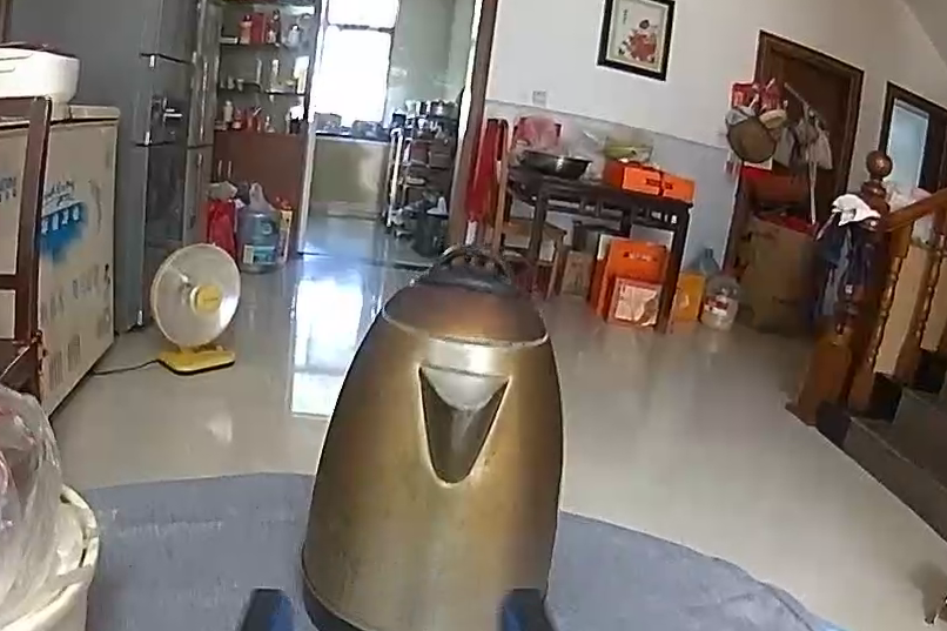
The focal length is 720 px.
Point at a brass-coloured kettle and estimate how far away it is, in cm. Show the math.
Location: (434, 511)
Opposite edges: (325, 440), (560, 483)
Apparent span = sqrt((560 - 325)^2 + (483 - 440)^2) = 239 px
True span ≈ 13.2 cm
Depth = focal length * true span / apparent span = 720 * 13.2 / 239 = 39.8 cm
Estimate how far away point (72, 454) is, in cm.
175.9
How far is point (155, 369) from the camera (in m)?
2.355
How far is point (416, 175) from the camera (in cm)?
445.6
